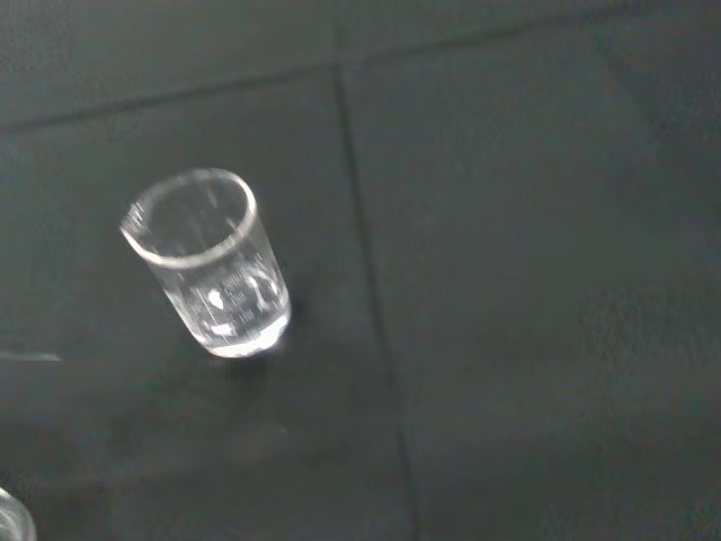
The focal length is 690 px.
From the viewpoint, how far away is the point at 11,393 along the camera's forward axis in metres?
0.429

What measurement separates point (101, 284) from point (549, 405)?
30.5 cm

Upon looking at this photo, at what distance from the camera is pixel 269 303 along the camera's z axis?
41.0 cm

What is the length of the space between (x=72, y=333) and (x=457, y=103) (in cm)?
33.2

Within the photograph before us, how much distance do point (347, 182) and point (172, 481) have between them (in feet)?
0.795

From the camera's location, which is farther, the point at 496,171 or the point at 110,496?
the point at 496,171

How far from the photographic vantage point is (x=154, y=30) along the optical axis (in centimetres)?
68.2

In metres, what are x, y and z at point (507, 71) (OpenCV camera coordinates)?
(0.118, -0.164, 0.566)

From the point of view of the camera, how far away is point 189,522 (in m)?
0.363

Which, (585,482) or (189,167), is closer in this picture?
(585,482)

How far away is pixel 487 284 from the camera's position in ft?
1.420

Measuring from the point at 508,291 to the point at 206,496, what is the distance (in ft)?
0.698

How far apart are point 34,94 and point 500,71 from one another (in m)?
0.421

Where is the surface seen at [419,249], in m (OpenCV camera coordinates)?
(0.037, -0.015, 0.459)

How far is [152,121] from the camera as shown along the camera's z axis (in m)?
0.588

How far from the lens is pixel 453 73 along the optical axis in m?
0.574

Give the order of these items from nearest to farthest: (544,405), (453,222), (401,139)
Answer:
(544,405) → (453,222) → (401,139)

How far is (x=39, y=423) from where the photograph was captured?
1.353 feet

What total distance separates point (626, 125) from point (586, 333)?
187 millimetres

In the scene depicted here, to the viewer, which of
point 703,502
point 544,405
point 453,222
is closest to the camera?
point 703,502

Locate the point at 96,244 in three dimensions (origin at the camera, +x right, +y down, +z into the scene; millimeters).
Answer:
(-194, -20, 502)

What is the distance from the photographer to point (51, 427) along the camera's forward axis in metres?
0.410

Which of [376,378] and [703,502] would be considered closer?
[703,502]
